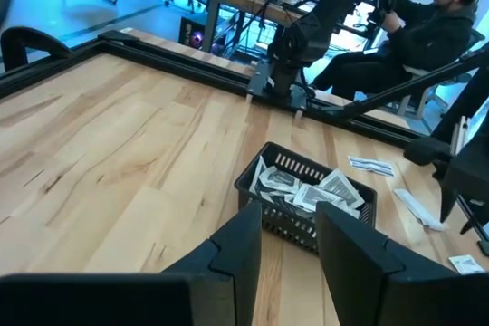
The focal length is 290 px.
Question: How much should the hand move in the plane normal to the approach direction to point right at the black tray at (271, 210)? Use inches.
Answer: left 0.1, down 3.9

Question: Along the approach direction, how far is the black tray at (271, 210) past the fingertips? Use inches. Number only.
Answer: 7.4

